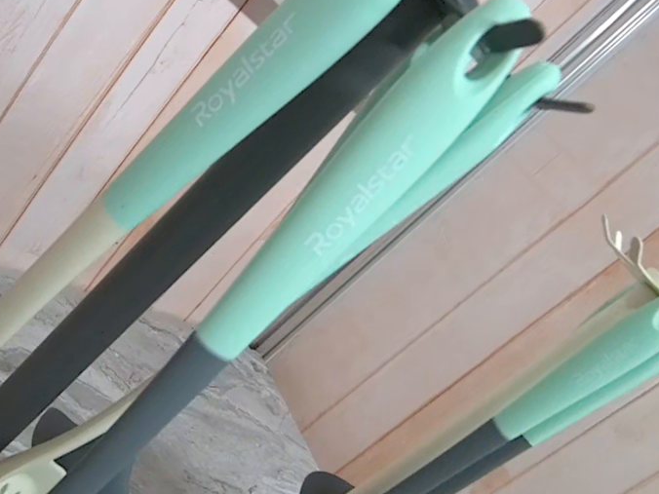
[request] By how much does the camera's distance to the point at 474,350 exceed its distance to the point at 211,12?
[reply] Estimated 31.0 cm.
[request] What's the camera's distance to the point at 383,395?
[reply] Roughly 92.7 cm from the viewpoint.
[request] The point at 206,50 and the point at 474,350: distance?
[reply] 50.3 cm or so.
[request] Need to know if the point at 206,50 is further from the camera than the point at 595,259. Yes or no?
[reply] No
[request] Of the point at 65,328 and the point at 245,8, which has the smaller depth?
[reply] The point at 65,328 is in front.
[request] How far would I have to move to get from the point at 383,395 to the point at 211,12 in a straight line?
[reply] 54.4 cm
